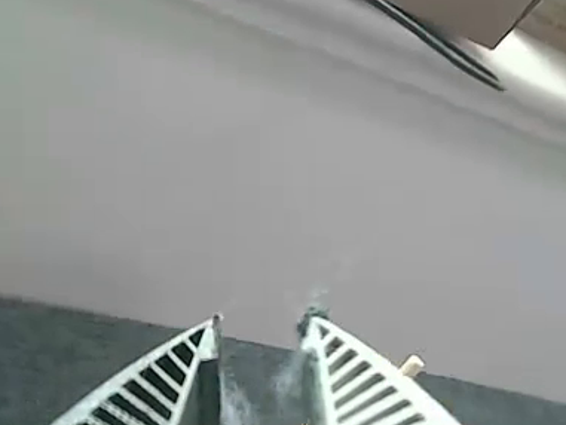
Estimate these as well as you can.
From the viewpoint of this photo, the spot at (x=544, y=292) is 50.5 centimeters away.
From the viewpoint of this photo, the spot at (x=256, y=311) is 47.9 centimeters away.
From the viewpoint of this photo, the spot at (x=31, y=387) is 39.5 centimeters away.
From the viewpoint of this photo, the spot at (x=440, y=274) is 47.9 centimeters away.
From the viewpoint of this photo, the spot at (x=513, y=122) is 37.7 centimeters away.
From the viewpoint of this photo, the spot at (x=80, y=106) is 35.5 centimeters away.
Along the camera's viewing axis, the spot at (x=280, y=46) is 34.4 centimeters out.
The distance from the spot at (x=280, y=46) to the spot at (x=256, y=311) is 20.6 centimeters.
